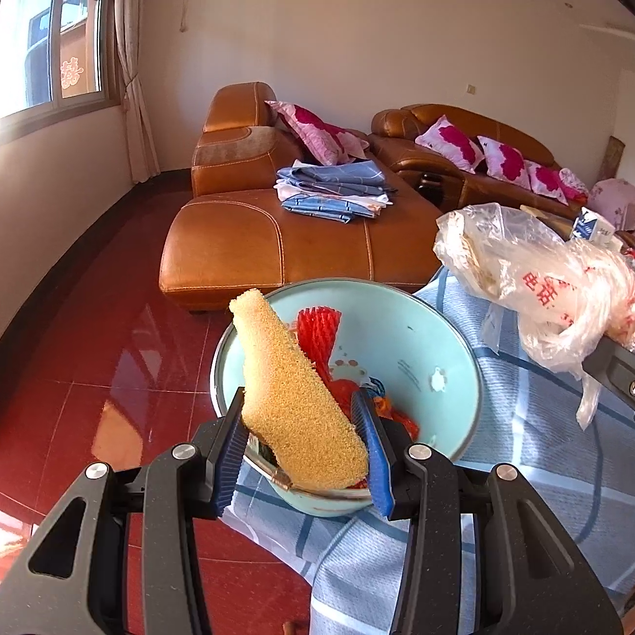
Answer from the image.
<question>Tell me: the basin at (x=457, y=371) or the sponge at (x=296, y=391), which is nearer the camera?
A: the sponge
B: the basin</question>
<answer>A</answer>
<question>Before I pick it up, is the sponge at (x=296, y=391) wider than 0.7 inches?
A: Yes
B: No</question>
<answer>A</answer>
